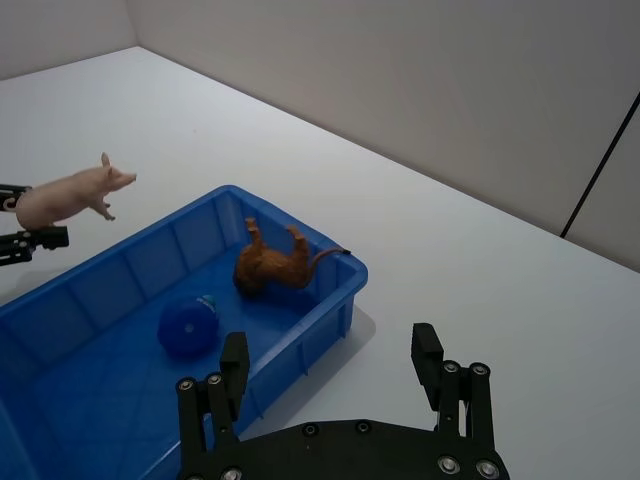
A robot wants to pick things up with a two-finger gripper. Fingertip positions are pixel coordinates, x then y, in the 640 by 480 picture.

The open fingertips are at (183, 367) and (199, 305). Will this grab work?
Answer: Yes

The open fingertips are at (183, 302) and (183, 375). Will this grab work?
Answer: Yes

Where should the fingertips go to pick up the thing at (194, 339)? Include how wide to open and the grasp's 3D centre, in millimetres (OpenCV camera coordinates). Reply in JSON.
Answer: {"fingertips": [[152, 340], [230, 330]], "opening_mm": 64, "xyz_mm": [-105, 79, 326]}

